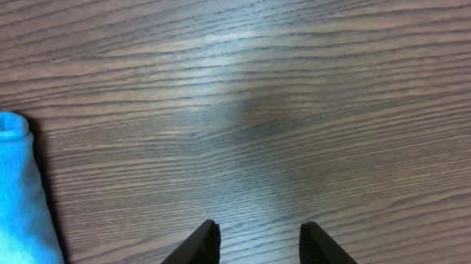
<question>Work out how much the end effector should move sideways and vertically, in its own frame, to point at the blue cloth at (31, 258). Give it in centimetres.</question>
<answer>left: 18.7, then down: 10.9</answer>
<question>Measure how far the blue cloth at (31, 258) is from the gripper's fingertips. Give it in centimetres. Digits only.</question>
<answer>23.2</answer>
